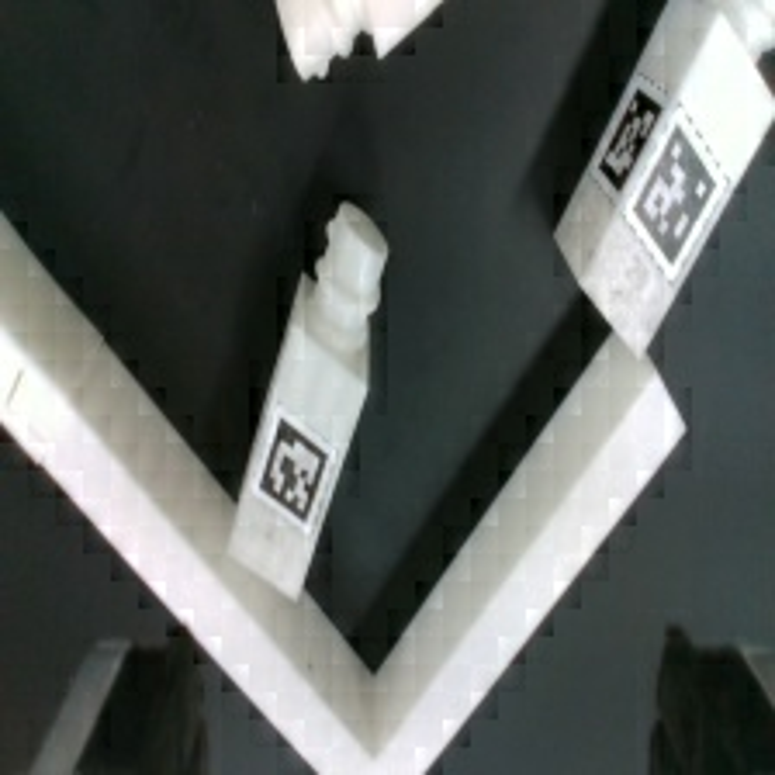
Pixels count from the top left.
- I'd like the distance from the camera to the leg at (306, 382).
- Depth: 19.5 centimetres.
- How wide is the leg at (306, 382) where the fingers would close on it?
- It's about 3.1 centimetres across.
